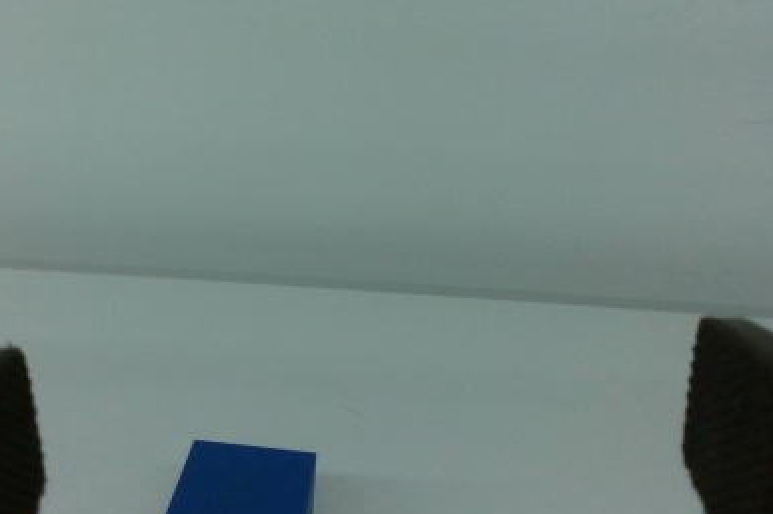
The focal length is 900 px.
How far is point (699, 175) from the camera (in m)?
0.630
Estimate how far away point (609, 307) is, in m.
0.670
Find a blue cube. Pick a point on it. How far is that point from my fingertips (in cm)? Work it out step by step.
Where the fingertips would meet: at (375, 428), depth: about 11.9 cm
Blue cube: at (241, 491), depth: about 37.1 cm
Forward = object depth - fingertip depth = 37.1 - 11.9 = 25.2 cm
Right of the fingertips: about -3.9 cm
Down from the fingertips: about 9.3 cm
Distance = sqrt(forward^2 + right^2 + down^2) = sqrt(25.2^2 + (-3.9)^2 + 9.3^2) = 27.1 cm
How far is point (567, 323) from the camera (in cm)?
58.7
